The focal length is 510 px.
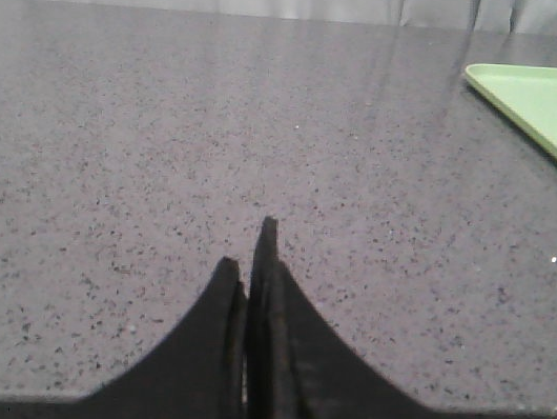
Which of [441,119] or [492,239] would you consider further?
[441,119]

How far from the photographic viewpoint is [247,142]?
35.6 centimetres

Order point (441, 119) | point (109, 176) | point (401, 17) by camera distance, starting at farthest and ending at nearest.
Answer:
point (401, 17) > point (441, 119) > point (109, 176)

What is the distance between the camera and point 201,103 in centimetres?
41.2

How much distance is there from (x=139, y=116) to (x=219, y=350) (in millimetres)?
328

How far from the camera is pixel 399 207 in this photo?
298mm

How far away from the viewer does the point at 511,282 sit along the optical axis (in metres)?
0.250

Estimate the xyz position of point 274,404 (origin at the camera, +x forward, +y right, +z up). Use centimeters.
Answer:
(7.6, -0.1, -2.8)

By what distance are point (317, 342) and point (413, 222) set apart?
8.40 inches

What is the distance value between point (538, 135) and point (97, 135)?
1.041 ft

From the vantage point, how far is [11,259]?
229 mm

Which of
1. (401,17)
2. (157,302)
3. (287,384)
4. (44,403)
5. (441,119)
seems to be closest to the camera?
(287,384)

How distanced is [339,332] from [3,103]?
1.022ft

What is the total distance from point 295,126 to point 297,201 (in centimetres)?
11.0

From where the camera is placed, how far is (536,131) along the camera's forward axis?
1.281 feet

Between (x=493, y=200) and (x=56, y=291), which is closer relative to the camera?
(x=56, y=291)

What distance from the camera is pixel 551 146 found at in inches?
14.64

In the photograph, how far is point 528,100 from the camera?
480 mm

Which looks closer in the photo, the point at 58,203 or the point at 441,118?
the point at 58,203

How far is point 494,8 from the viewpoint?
73.6 centimetres

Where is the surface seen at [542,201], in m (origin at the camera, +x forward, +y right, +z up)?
(0.320, 0.159, 0.005)

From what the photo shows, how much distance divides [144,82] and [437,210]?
27.8 centimetres

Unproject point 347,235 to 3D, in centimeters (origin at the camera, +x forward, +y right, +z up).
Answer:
(26.9, 3.6, -1.3)
